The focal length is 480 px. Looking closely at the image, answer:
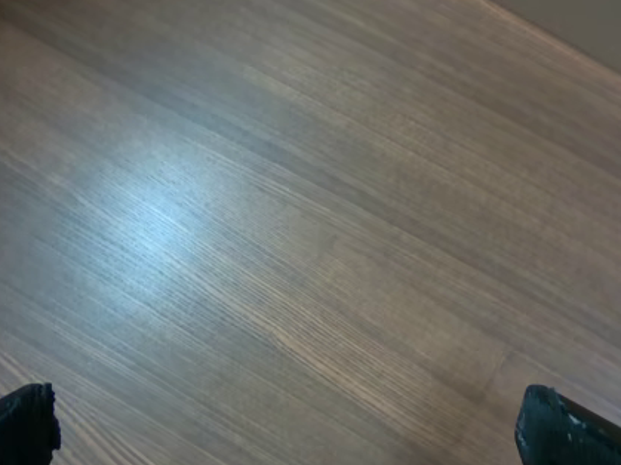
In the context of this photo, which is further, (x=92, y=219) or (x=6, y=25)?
(x=6, y=25)

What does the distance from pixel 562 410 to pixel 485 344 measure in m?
0.326

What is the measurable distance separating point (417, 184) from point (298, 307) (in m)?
0.147

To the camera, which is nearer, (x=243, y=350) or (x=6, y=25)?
(x=243, y=350)

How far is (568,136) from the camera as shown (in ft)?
1.445

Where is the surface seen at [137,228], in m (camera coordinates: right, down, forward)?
(-0.144, -0.003, 0.392)

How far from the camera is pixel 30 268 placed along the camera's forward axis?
0.377 metres

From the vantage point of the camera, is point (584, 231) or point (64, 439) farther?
point (584, 231)

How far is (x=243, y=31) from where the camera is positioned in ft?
1.461

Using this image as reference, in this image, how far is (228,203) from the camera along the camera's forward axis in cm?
40.3

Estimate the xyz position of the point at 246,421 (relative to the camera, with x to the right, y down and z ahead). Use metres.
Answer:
(-0.049, 0.143, 0.360)

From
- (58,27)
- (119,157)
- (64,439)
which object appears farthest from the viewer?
(58,27)

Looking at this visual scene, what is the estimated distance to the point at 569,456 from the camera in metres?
0.080

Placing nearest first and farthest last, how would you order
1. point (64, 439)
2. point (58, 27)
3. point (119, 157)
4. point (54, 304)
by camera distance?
point (64, 439) → point (54, 304) → point (119, 157) → point (58, 27)

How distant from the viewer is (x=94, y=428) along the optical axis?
35.0 cm

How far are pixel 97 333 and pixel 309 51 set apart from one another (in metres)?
0.307

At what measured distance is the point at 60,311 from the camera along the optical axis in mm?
370

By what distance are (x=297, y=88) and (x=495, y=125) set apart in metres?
0.181

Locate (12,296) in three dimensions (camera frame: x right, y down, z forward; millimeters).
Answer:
(-238, 51, 371)

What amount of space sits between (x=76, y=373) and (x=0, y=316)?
78 mm

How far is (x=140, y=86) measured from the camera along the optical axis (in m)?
0.424

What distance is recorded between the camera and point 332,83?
43.8 centimetres

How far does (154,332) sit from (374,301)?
0.576 feet
